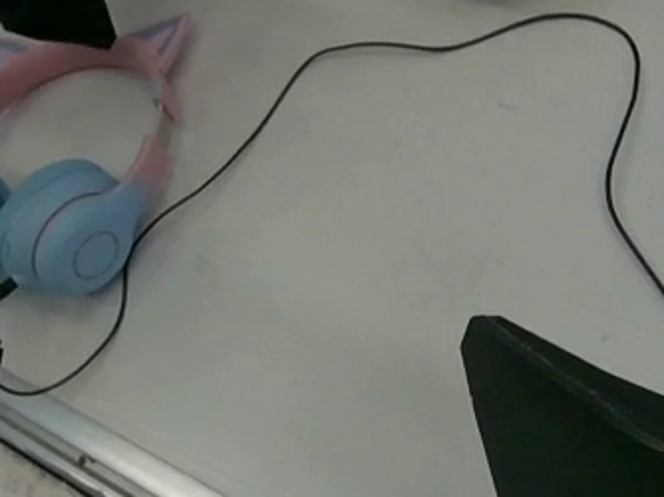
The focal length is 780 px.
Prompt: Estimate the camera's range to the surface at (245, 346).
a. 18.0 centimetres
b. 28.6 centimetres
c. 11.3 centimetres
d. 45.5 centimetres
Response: d

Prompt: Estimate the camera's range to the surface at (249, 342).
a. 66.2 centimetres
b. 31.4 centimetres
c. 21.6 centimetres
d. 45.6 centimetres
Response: d

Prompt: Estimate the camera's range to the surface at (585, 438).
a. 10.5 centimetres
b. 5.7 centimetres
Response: a

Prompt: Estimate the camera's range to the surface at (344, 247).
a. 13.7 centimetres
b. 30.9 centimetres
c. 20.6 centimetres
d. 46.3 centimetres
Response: d

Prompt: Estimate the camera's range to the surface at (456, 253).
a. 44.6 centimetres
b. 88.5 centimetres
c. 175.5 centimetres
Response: a

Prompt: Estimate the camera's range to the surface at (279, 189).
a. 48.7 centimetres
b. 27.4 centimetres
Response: a

